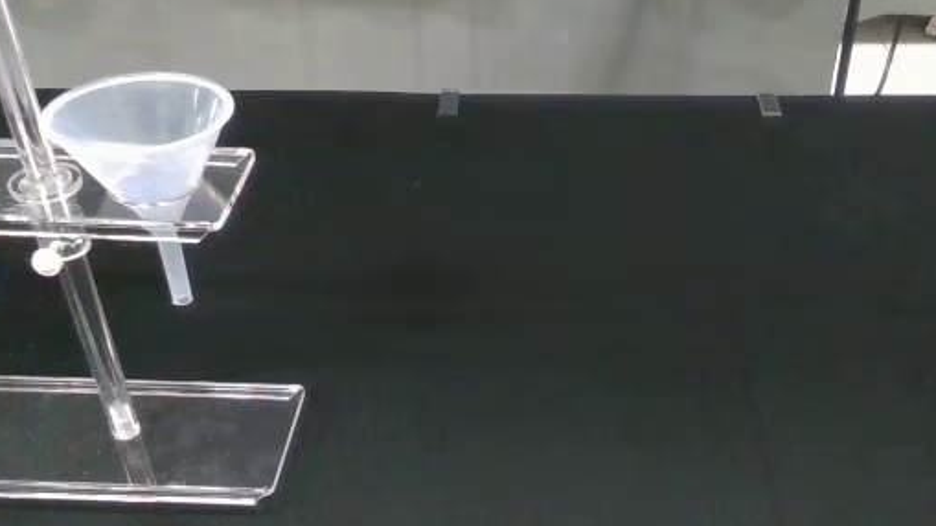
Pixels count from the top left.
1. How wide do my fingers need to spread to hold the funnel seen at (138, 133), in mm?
Roughly 79 mm.
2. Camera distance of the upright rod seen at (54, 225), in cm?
Depth: 55.2 cm.
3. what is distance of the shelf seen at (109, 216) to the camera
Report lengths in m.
It's about 0.556 m away.
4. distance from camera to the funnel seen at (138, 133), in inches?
Maybe 22.7 in.
